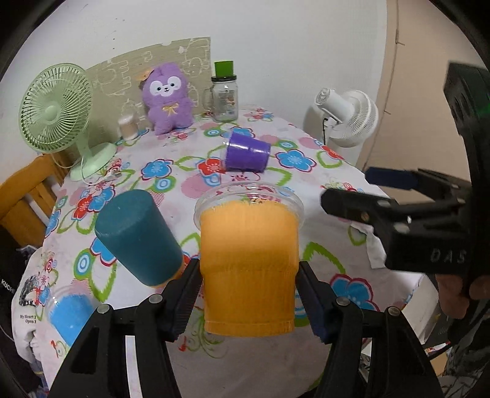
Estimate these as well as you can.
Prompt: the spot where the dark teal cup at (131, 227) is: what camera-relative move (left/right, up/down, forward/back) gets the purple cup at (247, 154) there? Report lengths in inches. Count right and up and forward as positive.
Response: -3.6, -4.3, -6.8

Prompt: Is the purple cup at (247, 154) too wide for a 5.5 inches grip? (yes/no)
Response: No

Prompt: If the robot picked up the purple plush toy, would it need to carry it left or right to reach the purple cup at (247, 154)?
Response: right

